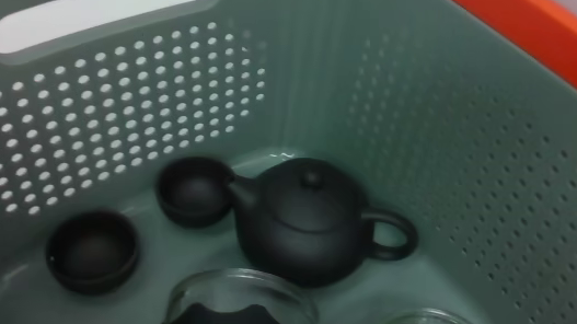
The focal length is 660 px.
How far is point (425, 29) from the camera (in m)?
0.332
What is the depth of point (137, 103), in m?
0.372
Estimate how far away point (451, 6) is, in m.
0.314
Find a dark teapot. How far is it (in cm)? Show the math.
Location: (306, 219)
Edges: (304, 159), (340, 278)
Size in the image = sqrt((340 - 304)^2 + (278 - 159)^2) = 124 px
True size ≈ 7.1 cm
Depth = focal length * true size / size in the image = 660 * 7.1 / 124 = 37.8 cm
